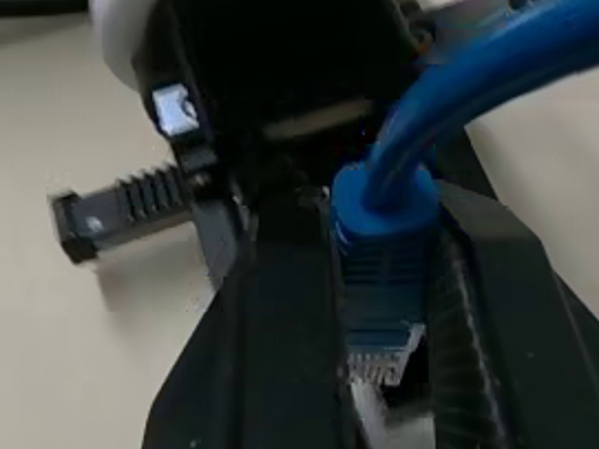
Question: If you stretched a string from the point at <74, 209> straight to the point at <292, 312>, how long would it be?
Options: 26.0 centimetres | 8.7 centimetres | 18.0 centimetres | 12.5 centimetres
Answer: 12.5 centimetres

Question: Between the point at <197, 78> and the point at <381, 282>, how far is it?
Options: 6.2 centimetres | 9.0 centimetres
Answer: 6.2 centimetres

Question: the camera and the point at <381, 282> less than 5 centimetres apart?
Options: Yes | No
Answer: No

